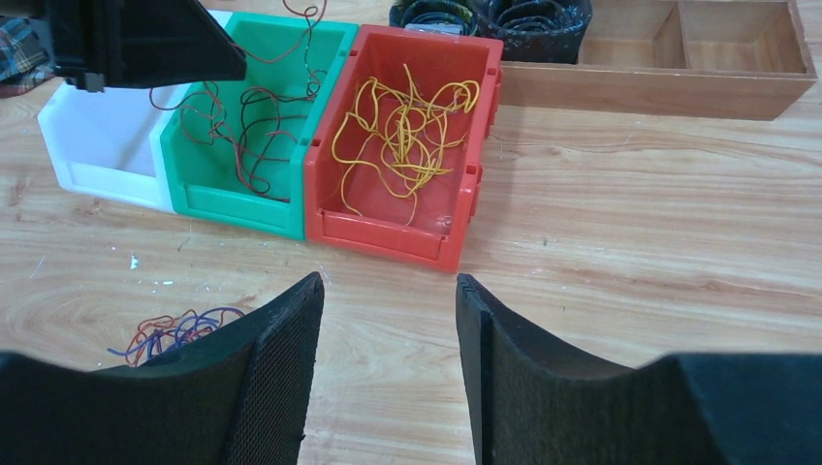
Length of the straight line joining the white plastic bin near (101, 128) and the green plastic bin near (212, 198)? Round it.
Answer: about 16 centimeters
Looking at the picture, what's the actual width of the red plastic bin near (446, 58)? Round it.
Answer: about 12 centimeters
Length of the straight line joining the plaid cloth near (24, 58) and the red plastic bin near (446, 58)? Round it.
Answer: about 48 centimeters
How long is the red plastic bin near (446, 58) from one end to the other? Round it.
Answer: about 18 centimeters
